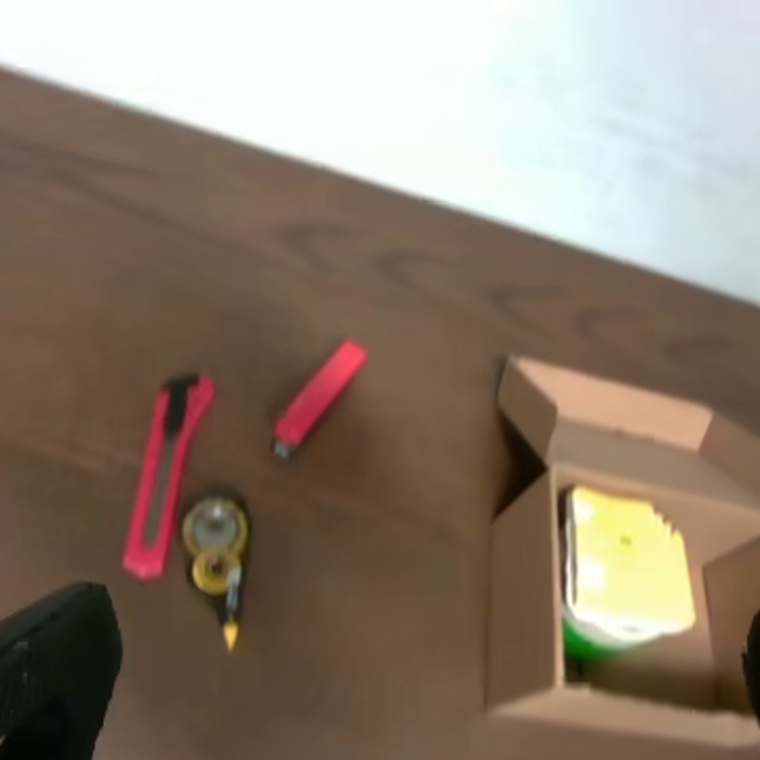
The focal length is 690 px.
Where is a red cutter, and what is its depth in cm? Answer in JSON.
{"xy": [191, 391], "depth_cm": 48.8}
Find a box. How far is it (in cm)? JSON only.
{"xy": [602, 412], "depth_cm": 59.2}
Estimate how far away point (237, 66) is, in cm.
59.3
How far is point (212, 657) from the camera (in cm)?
41.1
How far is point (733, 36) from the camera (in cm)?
53.2
